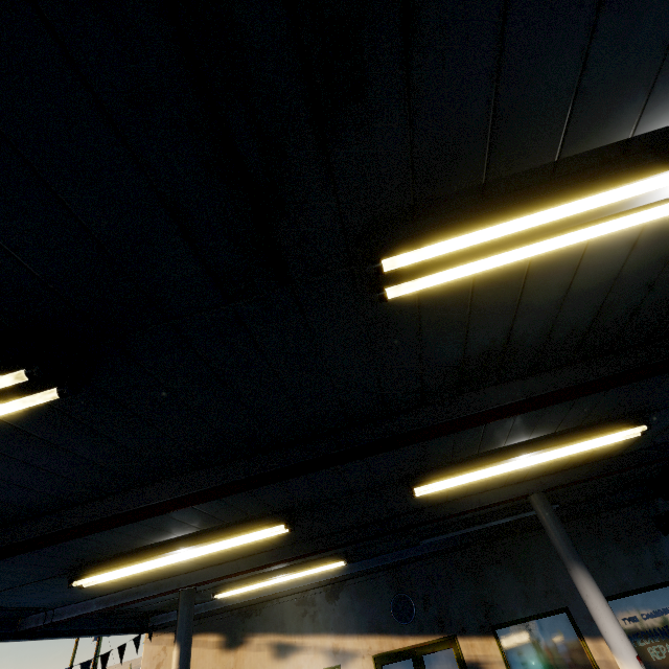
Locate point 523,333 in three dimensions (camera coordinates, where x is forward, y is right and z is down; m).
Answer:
(2.44, 1.37, 0.00)

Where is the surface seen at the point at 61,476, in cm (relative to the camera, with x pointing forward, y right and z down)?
(268, -219, 113)

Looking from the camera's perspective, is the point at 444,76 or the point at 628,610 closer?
the point at 444,76

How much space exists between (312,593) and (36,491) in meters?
8.02

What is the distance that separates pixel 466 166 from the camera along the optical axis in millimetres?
1432

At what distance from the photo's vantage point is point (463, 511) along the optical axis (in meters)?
5.57

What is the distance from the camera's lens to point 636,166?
1.45 meters

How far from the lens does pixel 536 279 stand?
2.04 m

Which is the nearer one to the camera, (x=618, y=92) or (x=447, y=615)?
(x=618, y=92)

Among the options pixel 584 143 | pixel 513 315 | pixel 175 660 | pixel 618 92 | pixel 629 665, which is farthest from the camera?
pixel 175 660

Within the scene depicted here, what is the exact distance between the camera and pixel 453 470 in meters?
4.18

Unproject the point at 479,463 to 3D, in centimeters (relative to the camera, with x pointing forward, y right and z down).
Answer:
(416, 180, 161)

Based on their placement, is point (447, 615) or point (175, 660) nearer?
point (175, 660)

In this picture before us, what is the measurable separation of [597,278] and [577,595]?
8.93 metres

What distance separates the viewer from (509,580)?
7.83 metres

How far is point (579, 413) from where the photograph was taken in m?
3.82

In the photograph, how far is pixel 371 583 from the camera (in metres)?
8.37

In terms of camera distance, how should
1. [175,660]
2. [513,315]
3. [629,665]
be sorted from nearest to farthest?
[513,315]
[629,665]
[175,660]

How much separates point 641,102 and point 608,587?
33.2 feet

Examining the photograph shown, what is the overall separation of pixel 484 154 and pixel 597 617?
246 inches

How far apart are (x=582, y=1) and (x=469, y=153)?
0.51 metres

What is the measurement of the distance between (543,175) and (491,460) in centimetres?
362

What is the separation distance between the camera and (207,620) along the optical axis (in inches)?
340
